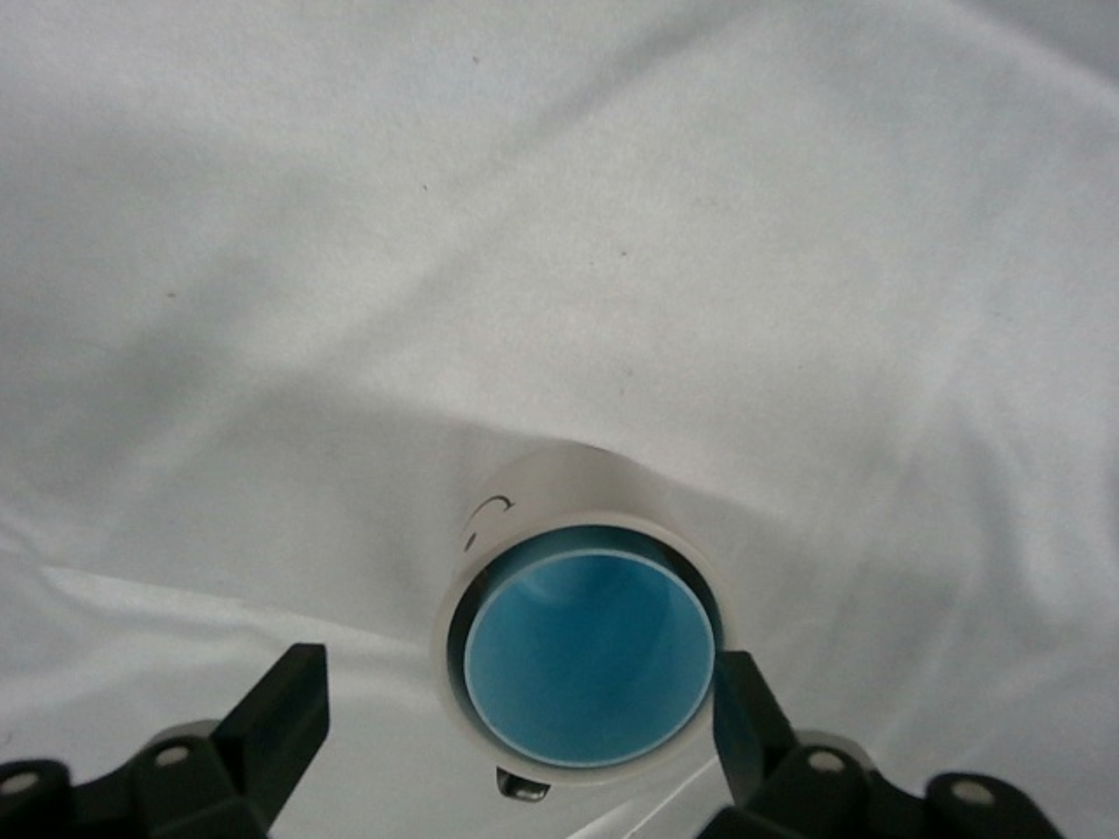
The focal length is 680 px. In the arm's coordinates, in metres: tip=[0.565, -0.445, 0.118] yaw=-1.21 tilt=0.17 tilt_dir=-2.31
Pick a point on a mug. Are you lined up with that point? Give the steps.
Mug: pixel (525, 499)
Going straight down, the gripper lands at: (517, 509)
Offset right in the picture ≈ 0.003 m
Offset up in the picture ≈ 0.024 m
Picture right, in the arm's axes = (cos(yaw), sin(yaw)) = (cos(-1.21), sin(-1.21)) = (0.353, -0.936)
Picture up, in the arm's axes = (-sin(yaw), cos(yaw)) = (0.936, 0.353)
Move = offset right × picture right + offset up × picture up = 0.003 × (0.353, -0.936) + 0.024 × (0.936, 0.353) = (0.024, 0.006) m
Goal = tip + move = (0.565, -0.445) + (0.024, 0.006) = (0.589, -0.439) m
Distance to move = √(0.024² + 0.006²) = 0.025 m
Lined up (within 0.02 m)? 0.025 ≥ 0.02, so no
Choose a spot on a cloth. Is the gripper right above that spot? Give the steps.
Cloth: pixel (560, 210)
Going straight down, the gripper lands at: (517, 509)
Offset right in the picture ≈ 0.020 m
Offset up in the picture ≈ 0.119 m
Picture right, in the arm's axes = (cos(yaw), sin(yaw)) = (cos(-1.21), sin(-1.21)) = (0.353, -0.936)
Picture up, in the arm's axes = (-sin(yaw), cos(yaw)) = (0.936, 0.353)
Move = offset right × picture right + offset up × picture up = 0.020 × (0.353, -0.936) + 0.119 × (0.936, 0.353) = (0.118, 0.023) m
Goal = tip + move = (0.565, -0.445) + (0.118, 0.023) = (0.683, -0.422) m
Distance to move = √(0.118² + 0.023²) = 0.120 m
Lined up (within 0.02 m)? 0.120 ≥ 0.02, so no
